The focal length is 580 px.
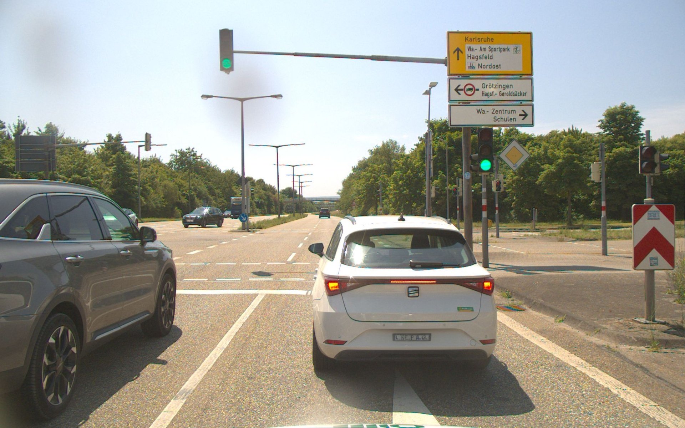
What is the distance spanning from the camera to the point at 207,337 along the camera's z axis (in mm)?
6834

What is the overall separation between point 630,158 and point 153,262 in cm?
5624

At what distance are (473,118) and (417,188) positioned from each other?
4710cm

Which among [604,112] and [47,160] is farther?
[604,112]

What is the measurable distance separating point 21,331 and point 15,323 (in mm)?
110

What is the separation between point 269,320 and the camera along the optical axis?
7.99m

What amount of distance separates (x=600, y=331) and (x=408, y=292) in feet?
11.1

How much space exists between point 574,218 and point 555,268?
153 ft

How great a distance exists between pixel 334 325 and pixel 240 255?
14644 millimetres

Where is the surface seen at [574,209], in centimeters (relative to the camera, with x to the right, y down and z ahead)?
(2296, -6, 5831)

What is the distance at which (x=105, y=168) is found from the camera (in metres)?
73.5

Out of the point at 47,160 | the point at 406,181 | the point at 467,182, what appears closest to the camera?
the point at 47,160

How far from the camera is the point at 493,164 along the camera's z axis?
48.5ft

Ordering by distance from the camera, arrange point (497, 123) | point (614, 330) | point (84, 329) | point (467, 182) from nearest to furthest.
point (84, 329) < point (614, 330) < point (497, 123) < point (467, 182)

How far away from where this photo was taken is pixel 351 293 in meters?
4.85

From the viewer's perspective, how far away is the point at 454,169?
5938cm

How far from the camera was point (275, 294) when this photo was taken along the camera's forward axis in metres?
10.4

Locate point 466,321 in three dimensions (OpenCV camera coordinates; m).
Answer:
(0.97, 0.87, 4.73)

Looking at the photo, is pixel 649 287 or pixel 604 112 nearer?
pixel 649 287

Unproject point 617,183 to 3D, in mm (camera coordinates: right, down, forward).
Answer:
(25527, -2463, 54560)

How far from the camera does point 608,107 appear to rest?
187 ft

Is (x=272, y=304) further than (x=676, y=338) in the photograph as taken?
Yes

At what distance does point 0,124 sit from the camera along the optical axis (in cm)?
6389
